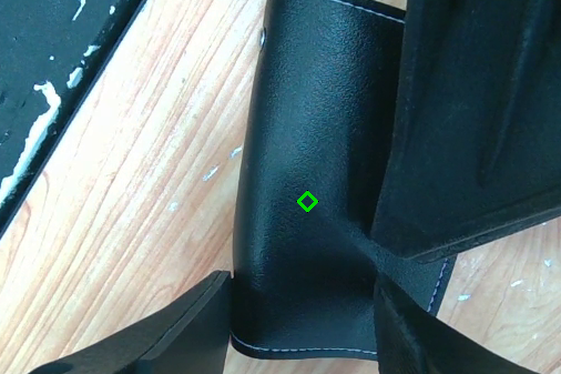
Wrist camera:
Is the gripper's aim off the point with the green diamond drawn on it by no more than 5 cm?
yes
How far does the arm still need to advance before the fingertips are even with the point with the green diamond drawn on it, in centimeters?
1 cm
